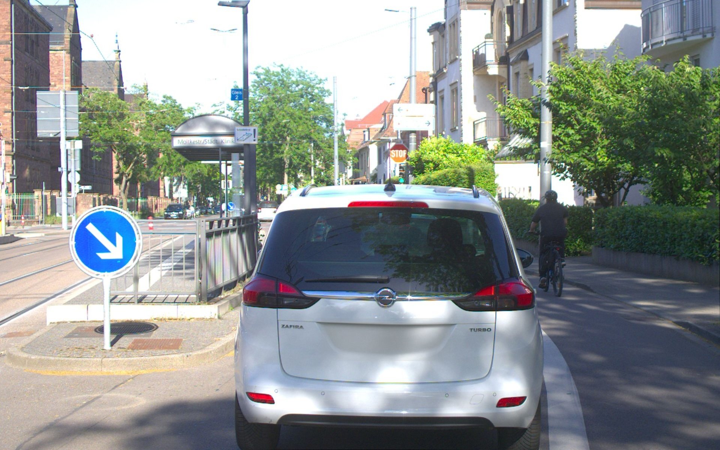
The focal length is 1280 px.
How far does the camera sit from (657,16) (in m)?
37.9

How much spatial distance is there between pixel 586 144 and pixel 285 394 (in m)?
25.7

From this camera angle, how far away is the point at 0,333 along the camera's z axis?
1504cm

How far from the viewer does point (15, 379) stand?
11.1m

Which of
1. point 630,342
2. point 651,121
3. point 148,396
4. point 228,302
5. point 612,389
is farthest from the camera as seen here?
point 651,121

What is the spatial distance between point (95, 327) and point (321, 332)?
25.1ft

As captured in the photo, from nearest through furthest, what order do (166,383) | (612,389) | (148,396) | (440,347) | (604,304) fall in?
(440,347) → (148,396) → (612,389) → (166,383) → (604,304)

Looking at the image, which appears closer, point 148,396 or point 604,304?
point 148,396

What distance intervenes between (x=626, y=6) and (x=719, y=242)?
88.9ft

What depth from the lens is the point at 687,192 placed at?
86.1 feet

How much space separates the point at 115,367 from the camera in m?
11.4

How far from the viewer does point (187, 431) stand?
27.8ft

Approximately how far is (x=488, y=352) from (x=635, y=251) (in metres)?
19.4

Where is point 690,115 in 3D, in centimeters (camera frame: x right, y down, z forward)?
(665, -207, 2563)

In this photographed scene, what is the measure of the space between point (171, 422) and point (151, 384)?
6.43ft

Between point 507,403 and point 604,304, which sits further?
point 604,304

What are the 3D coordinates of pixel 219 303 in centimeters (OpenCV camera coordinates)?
(-164, 97, 1521)

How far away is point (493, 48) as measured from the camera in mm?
62063

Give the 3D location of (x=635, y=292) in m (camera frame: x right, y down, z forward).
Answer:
(4.58, 1.17, 21.15)

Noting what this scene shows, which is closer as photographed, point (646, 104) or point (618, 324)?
point (618, 324)

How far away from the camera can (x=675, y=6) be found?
36248mm

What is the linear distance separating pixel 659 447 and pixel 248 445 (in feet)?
9.04

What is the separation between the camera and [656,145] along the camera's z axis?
2507 cm
